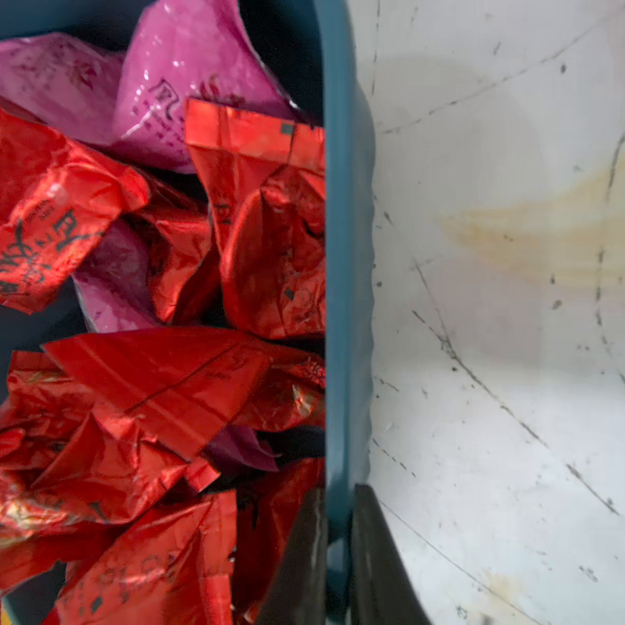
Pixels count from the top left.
**my fingertips and the red bag located at (258, 157): how far apart?**
Roughly 0.096 metres.

